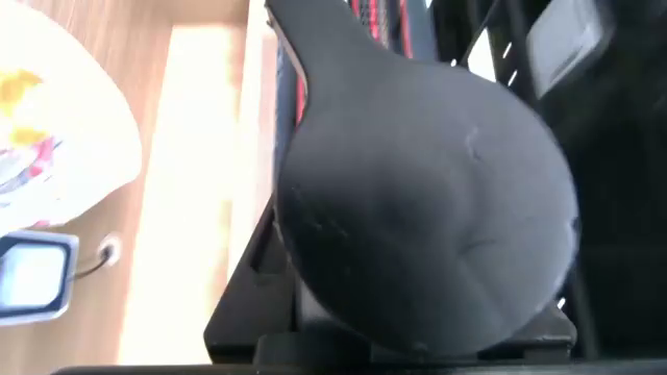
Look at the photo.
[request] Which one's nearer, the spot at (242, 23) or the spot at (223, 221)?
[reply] Should be the spot at (223, 221).
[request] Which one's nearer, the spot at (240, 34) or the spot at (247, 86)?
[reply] Should be the spot at (247, 86).
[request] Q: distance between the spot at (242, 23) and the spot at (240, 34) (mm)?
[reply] Around 32 millimeters, point to point.
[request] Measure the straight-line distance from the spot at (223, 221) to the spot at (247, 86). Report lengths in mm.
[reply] That's roughly 219 millimeters.
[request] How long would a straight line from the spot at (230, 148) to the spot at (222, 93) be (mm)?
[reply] Approximately 119 millimeters.
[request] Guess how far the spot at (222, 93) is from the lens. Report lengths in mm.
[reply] Somewhere near 625 millimeters.
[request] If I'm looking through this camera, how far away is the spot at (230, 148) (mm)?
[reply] It's 581 millimeters away.
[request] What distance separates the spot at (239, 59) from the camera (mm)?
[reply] It's 655 millimeters away.
